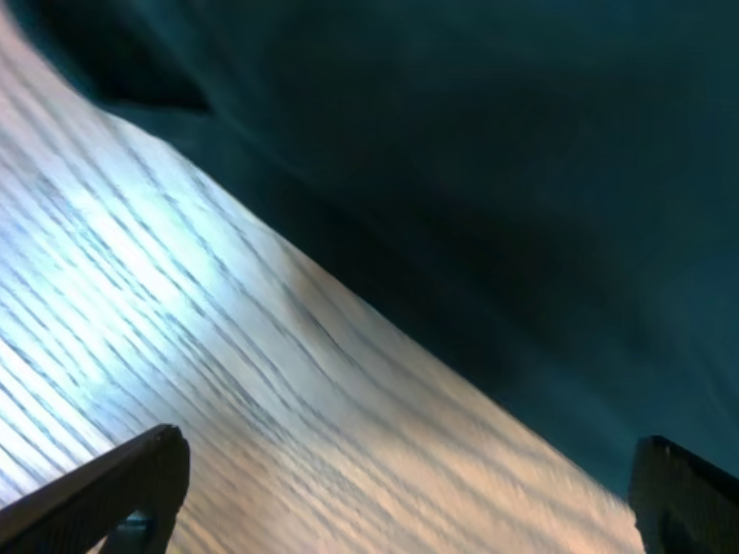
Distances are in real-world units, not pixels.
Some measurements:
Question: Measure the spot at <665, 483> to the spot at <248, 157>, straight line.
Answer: 0.106 meters

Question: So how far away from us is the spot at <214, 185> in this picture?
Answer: 0.119 meters

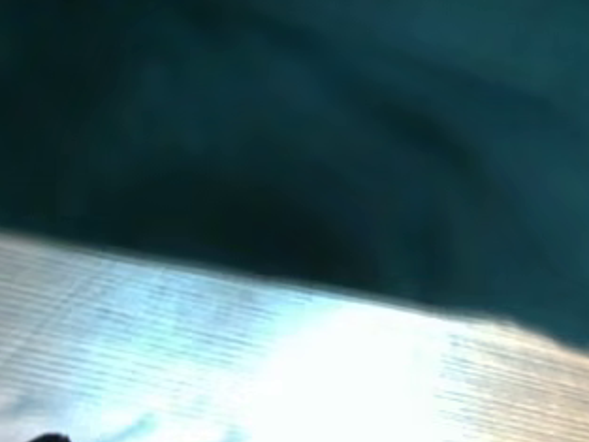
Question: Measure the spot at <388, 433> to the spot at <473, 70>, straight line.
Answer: 0.137 meters

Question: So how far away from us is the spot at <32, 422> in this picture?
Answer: 0.224 meters

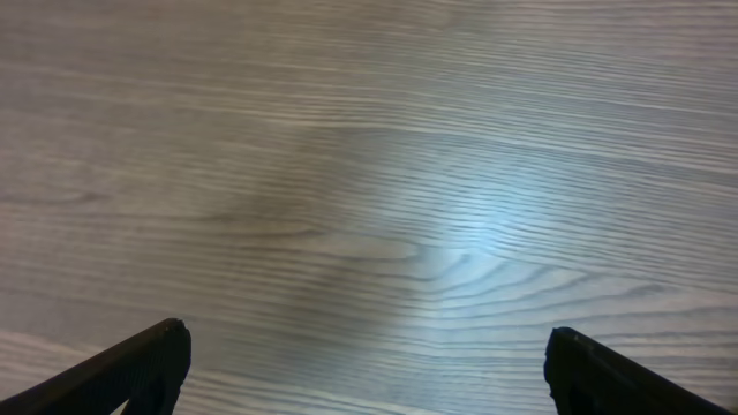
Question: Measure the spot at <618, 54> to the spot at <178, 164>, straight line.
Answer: 0.361 meters

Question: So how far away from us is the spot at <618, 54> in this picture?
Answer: 0.292 meters

